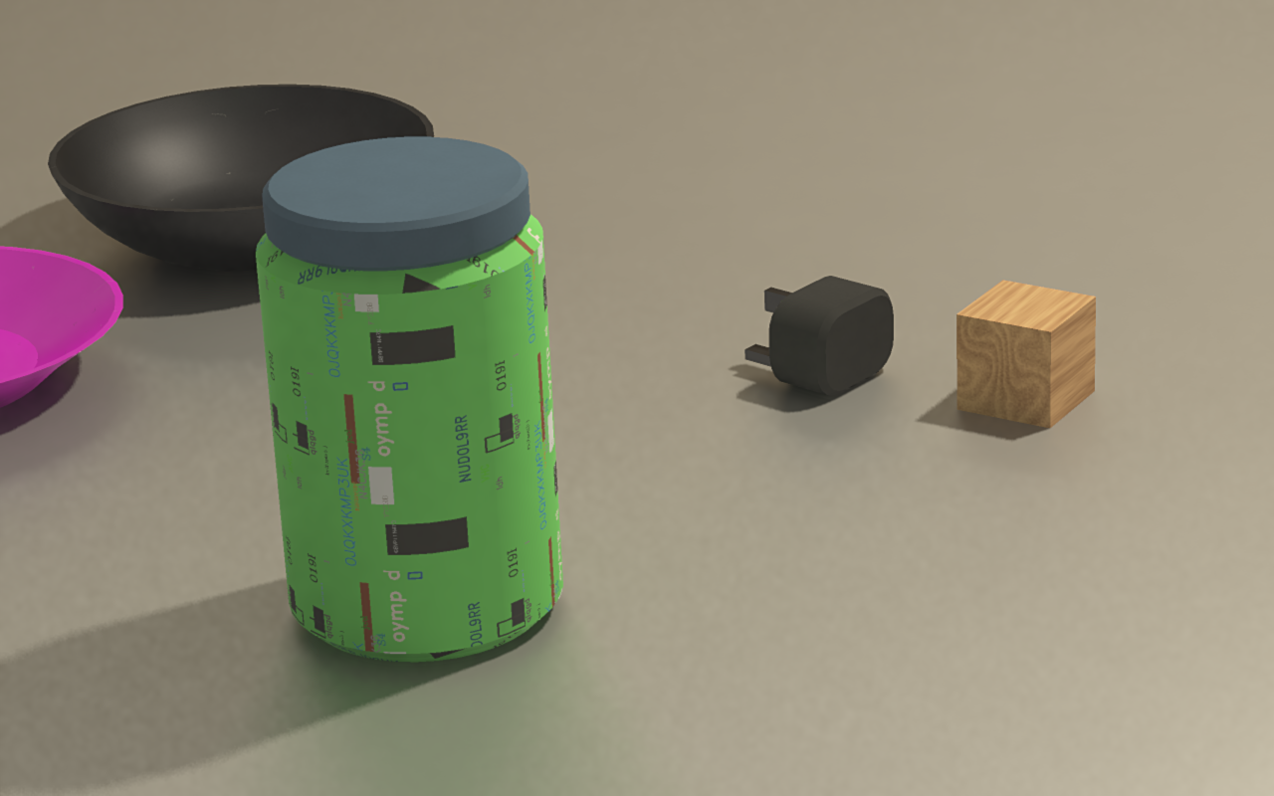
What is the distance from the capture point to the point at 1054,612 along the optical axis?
3.364 ft

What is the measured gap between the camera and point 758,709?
977mm

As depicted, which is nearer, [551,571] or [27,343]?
[551,571]

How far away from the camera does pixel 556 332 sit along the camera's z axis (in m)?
1.251

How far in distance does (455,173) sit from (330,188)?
38 mm

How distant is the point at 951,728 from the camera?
961 millimetres

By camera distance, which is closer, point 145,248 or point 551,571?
point 551,571

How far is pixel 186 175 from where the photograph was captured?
1.393m

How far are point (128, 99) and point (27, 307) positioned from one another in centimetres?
28.1

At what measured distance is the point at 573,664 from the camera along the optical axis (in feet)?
3.306

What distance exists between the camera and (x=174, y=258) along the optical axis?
51.33 inches

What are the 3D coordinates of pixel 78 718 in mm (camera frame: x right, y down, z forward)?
(-166, 96, 989)

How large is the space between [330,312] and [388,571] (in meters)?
0.084

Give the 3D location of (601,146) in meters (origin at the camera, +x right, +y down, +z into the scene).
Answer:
(-0.015, -0.109, 1.444)

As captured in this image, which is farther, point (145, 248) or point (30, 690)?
point (145, 248)

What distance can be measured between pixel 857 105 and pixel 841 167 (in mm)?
81

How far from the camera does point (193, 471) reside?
45.26 inches

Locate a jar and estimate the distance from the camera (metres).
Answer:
(410,397), 0.972 metres

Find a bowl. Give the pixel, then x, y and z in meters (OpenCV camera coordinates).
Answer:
[210,163], at (-0.180, -0.099, 1.400)
